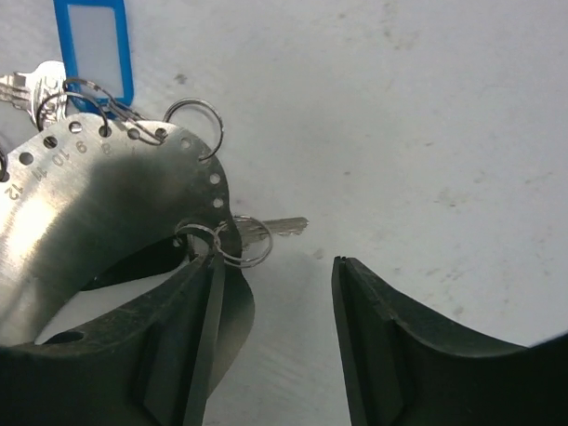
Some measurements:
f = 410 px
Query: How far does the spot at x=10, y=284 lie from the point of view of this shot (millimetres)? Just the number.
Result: 138
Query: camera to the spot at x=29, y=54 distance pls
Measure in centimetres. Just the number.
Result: 14
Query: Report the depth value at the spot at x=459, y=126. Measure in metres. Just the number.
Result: 0.20
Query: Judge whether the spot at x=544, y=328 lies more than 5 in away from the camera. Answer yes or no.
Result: Yes.
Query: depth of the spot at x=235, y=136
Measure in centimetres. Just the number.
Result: 17
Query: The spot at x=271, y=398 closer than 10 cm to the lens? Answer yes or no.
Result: No.
